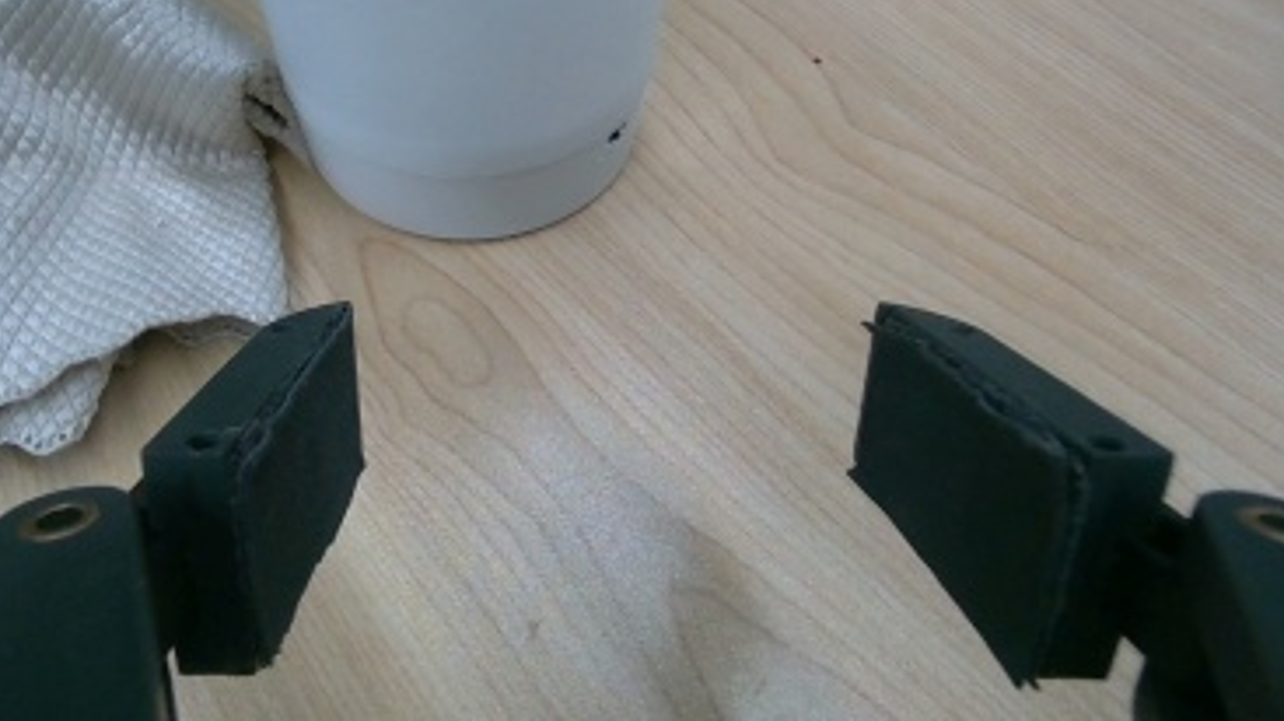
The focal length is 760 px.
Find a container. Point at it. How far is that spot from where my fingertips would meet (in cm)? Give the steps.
Where the fingertips would meet: at (604, 344), depth ≈ 11.2 cm
Container: at (460, 40), depth ≈ 12.9 cm
Ahead = object depth − fingertip depth = 12.9 − 11.2 = 1.7 cm
Right of the fingertips ≈ -2.3 cm
Down from the fingertips ≈ -5.1 cm
Distance = √(ahead² + right² + down²) = √(1.7² + (-2.3)² + (-5.1)²) = 5.8 cm
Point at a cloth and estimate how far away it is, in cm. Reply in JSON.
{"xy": [29, 176], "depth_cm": 15.2}
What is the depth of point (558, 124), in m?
0.15
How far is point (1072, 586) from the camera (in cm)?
6.7
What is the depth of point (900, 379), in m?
0.09
